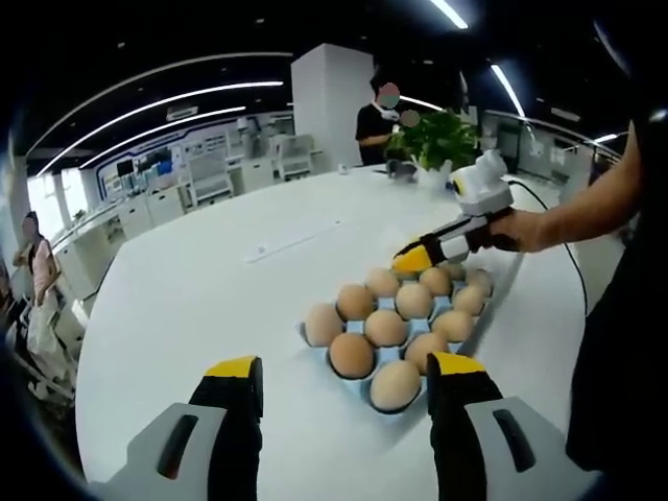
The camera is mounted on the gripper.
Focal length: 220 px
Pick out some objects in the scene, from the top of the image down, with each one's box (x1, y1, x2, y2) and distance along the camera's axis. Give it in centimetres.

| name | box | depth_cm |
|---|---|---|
| green potted plant | [387, 111, 476, 189] | 64.7 |
| brown egg | [420, 267, 452, 296] | 25.0 |
| brown egg | [365, 268, 400, 297] | 26.3 |
| brown egg | [466, 269, 493, 296] | 25.5 |
| blue egg carton | [297, 281, 467, 424] | 16.2 |
| brown egg | [396, 283, 433, 319] | 22.8 |
| brown egg | [337, 284, 374, 320] | 23.9 |
| brown egg | [452, 285, 485, 316] | 22.1 |
| brown egg | [305, 304, 343, 347] | 21.7 |
| brown egg | [364, 309, 408, 347] | 20.1 |
| brown egg | [431, 310, 474, 342] | 19.1 |
| brown egg | [405, 332, 449, 375] | 17.7 |
| brown egg | [329, 333, 375, 379] | 18.2 |
| brown egg | [371, 360, 421, 412] | 14.9 |

